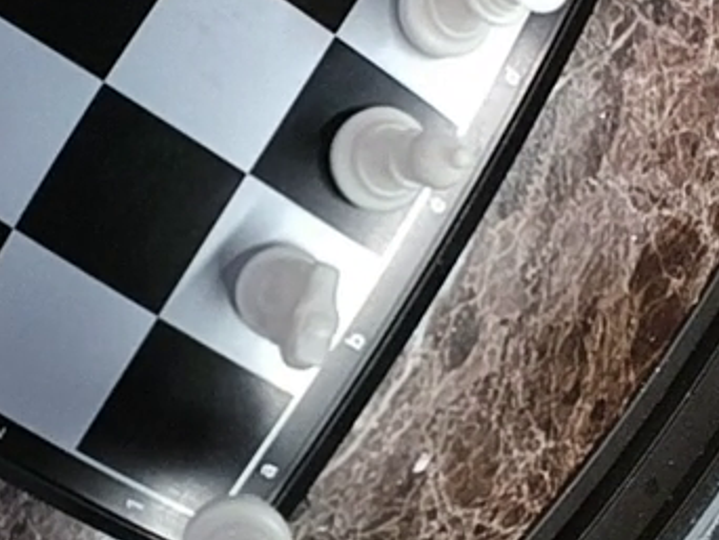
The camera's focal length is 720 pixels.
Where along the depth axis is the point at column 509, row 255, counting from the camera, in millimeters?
171 millimeters.
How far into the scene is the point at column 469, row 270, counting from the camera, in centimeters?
16.8 centimeters.
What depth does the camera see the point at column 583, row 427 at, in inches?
7.4 inches.
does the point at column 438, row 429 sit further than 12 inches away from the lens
No.
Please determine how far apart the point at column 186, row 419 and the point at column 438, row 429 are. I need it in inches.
2.6 inches.
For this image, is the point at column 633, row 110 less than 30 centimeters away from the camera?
Yes.
